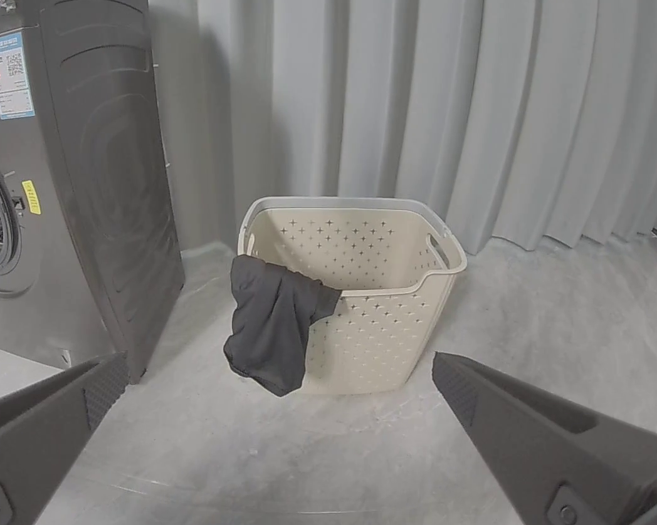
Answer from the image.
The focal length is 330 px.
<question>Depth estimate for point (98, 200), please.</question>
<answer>about 17.4 inches</answer>
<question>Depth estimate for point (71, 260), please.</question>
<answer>about 16.4 inches</answer>
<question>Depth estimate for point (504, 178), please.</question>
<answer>about 39.1 inches</answer>
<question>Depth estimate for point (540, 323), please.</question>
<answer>about 36.0 inches</answer>
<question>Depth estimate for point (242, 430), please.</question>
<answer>about 24.6 inches</answer>
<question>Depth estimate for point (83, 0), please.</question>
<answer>about 11.4 inches</answer>
